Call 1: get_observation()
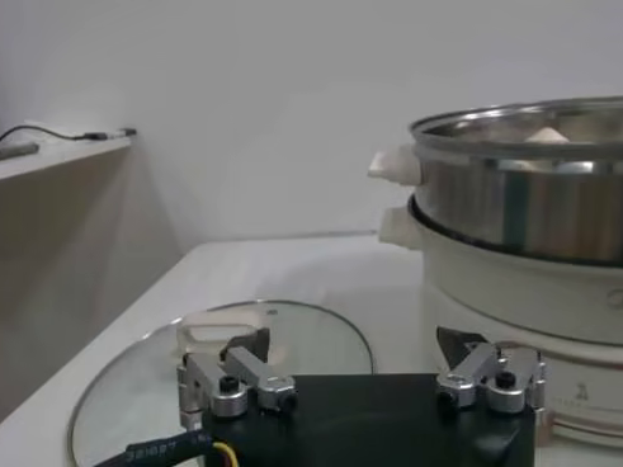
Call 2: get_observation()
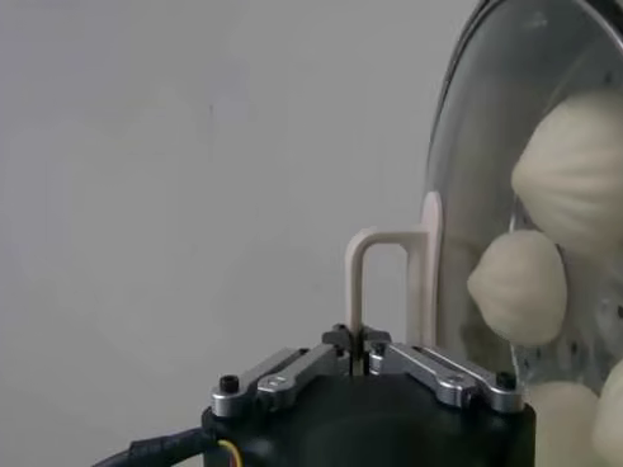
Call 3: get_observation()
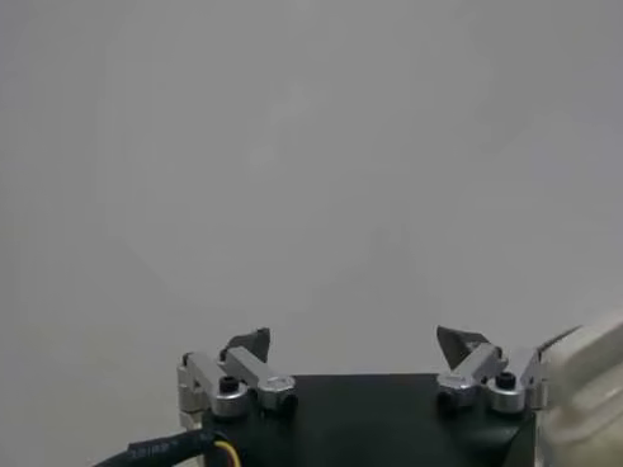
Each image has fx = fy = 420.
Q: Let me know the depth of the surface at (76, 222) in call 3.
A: About 24.3 in.
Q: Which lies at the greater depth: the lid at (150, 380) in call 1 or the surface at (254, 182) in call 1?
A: The surface at (254, 182) in call 1 is further.
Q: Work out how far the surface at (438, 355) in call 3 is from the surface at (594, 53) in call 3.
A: My estimate is 19.2 in.
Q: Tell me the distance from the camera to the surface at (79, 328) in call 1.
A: Roughly 36.5 in from the viewpoint.
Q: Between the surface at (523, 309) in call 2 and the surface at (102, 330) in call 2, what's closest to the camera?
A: The nearer one is the surface at (523, 309) in call 2.
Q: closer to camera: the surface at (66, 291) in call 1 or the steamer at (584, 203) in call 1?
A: The steamer at (584, 203) in call 1.
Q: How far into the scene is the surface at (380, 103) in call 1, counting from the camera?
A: Roughly 26.5 in.
